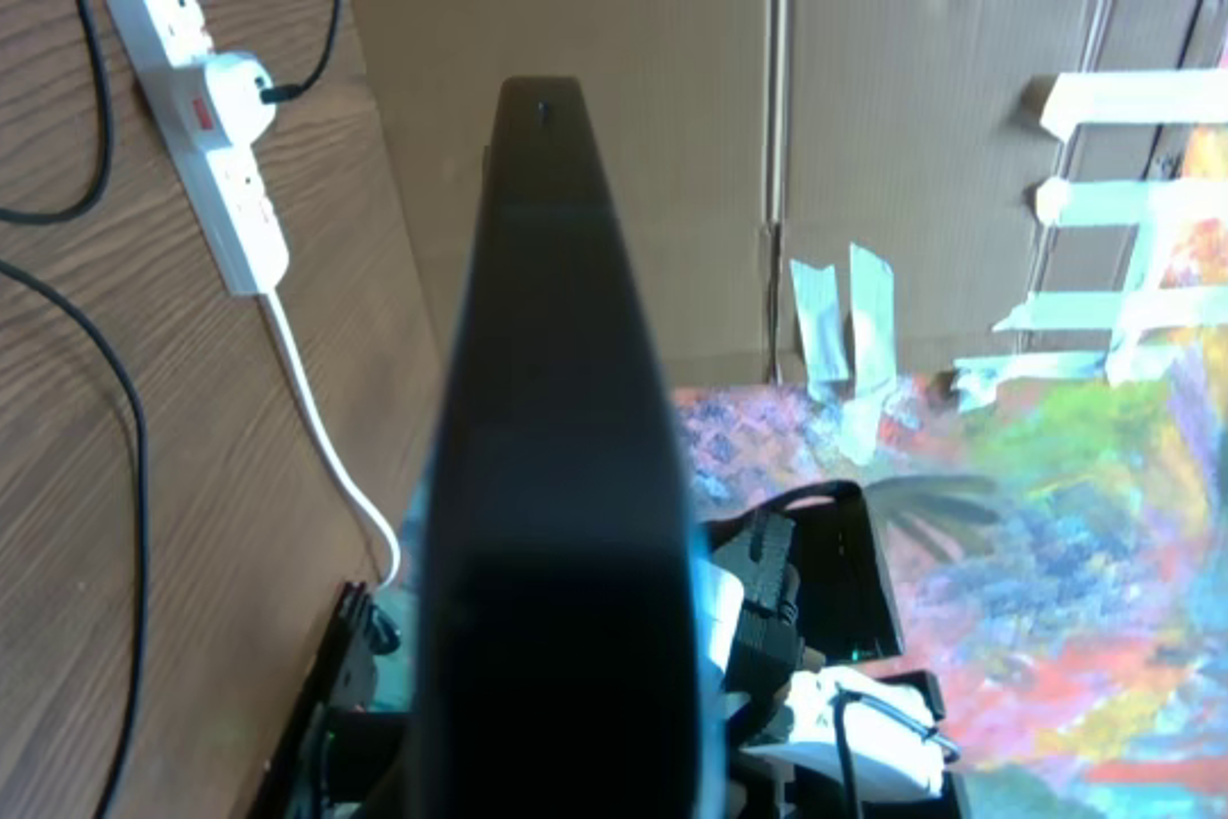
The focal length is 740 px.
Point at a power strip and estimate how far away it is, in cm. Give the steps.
Location: (192, 78)
Edge pixels: (172, 154), (271, 112)
Size in the image = √((271 - 172)² + (154 - 112)²) = 108 px
True size ≈ 6.6 cm
Distance from the camera = focal length × true size / size in the image = 740 × 6.6 / 108 = 45.2 cm
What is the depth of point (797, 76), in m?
0.779
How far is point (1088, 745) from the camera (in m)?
1.359
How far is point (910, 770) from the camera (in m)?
0.432
